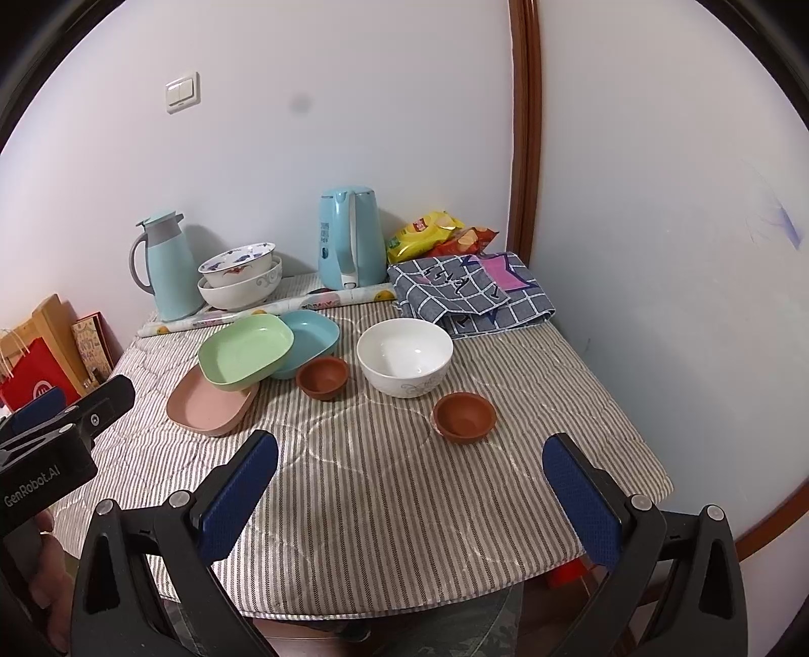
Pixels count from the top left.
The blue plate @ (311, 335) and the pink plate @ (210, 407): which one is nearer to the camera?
pink plate
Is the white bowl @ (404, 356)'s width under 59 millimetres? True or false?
false
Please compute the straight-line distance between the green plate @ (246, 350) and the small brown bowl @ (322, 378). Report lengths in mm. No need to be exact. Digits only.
132
